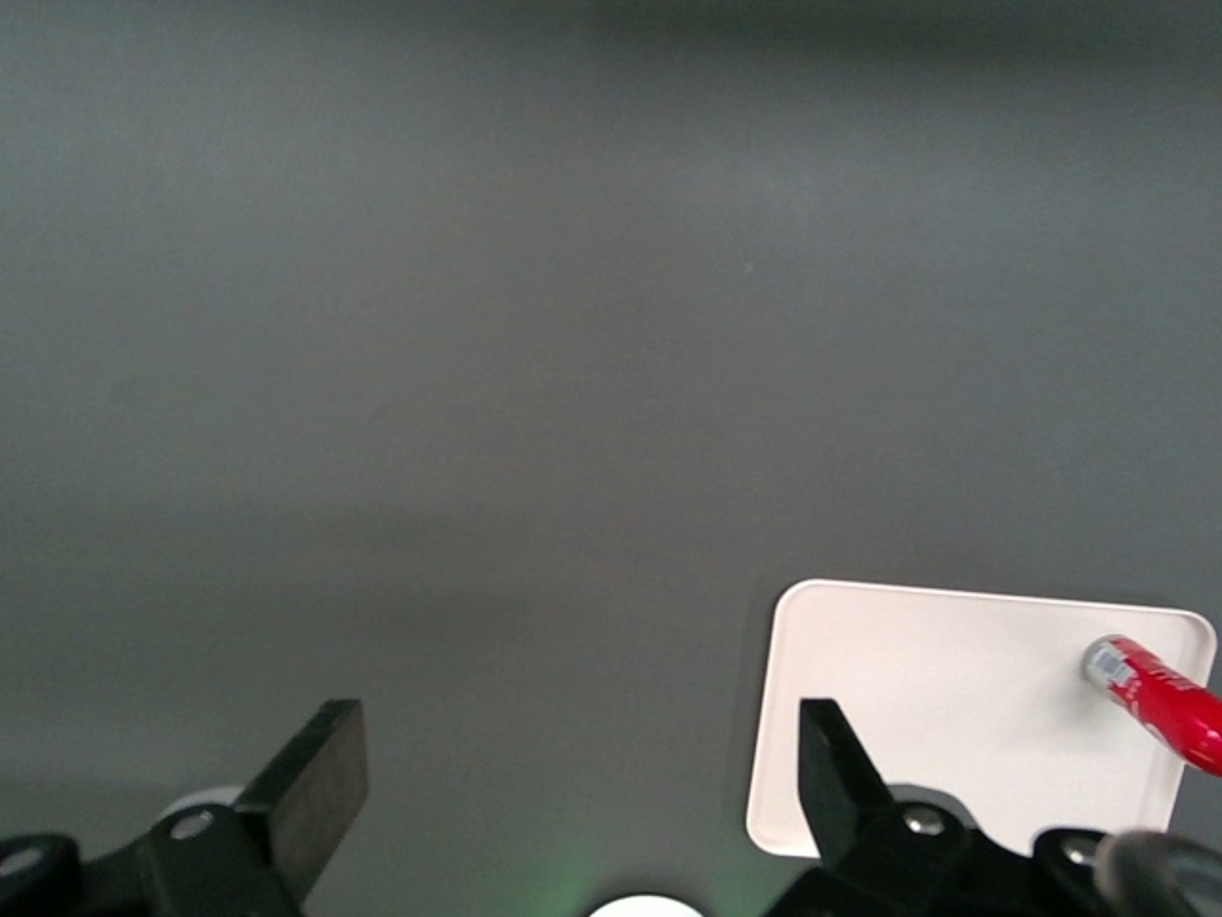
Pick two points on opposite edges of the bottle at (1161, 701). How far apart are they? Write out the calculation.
Physical span ≈ 4.8 cm
Edge pixels: (1145, 727), (1180, 674)
Span in pixels = sqrt((1180 - 1145)^2 + (727 - 674)^2) = 64 px
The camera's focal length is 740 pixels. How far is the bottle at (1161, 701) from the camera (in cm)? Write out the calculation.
Distance from the camera = focal length * physical span / span in pixels = 740 * 4.8 / 64 = 55.5 cm
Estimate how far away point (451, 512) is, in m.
0.61
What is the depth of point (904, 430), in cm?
59.4
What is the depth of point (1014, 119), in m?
0.55
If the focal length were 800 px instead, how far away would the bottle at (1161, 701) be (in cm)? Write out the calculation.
Distance from the camera = focal length * physical span / span in pixels = 800 * 4.8 / 64 = 60.0 cm
